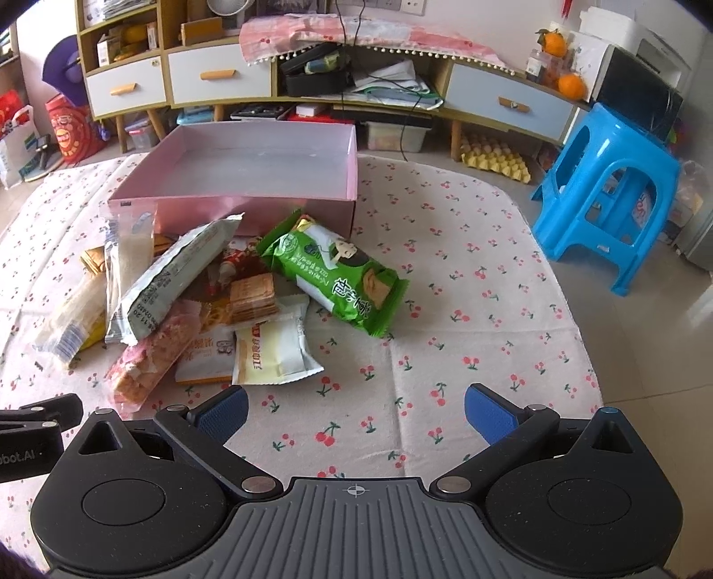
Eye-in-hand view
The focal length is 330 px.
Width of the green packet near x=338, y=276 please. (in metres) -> It's about 0.048 m across.
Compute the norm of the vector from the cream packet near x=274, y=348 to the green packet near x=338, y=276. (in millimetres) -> Estimated: 64 mm.
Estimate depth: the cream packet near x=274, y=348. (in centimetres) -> The camera is 21.4 cm from the cream packet near x=274, y=348.
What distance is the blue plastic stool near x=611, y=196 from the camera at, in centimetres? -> Roughly 86.0 cm.
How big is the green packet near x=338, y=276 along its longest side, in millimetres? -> Best guess, 115 mm.
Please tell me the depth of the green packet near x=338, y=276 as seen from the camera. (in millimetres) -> It's about 225 mm away.
